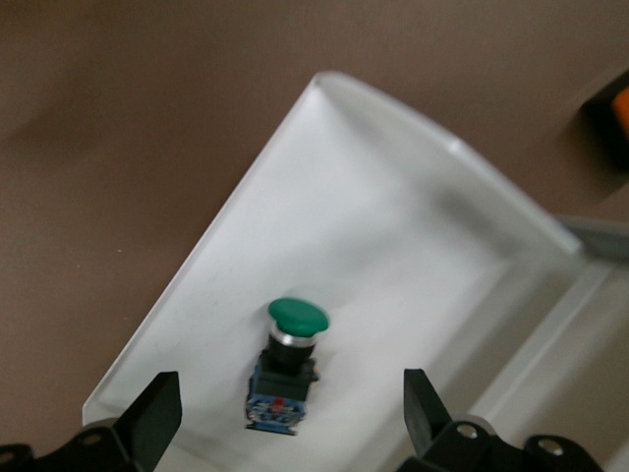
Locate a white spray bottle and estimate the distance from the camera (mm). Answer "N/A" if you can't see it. N/A
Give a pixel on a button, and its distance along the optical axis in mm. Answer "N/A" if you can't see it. (289,366), 237 mm
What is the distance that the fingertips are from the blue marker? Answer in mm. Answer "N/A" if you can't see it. N/A
